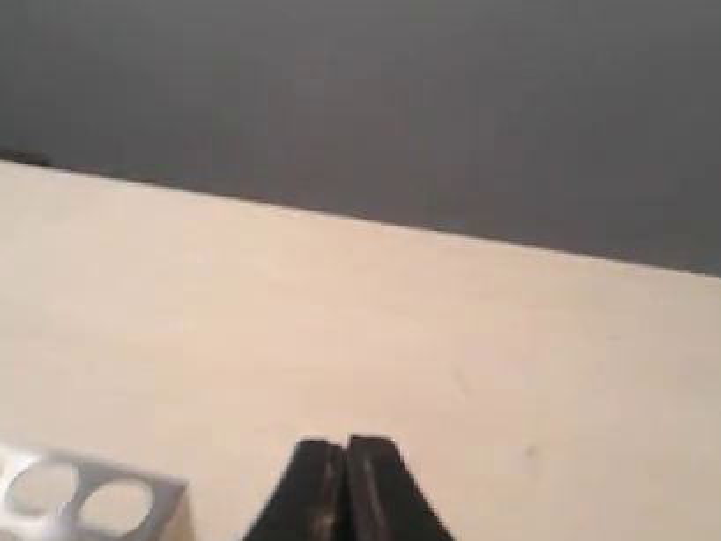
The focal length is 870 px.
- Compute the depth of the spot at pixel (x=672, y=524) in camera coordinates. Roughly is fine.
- About 378 mm
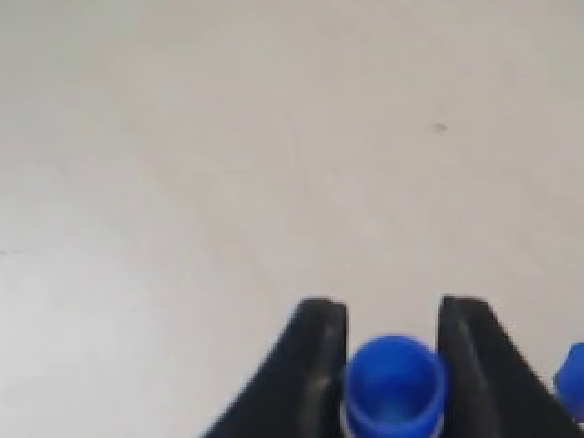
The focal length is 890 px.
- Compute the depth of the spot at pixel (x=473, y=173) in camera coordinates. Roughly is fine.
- About 420 mm
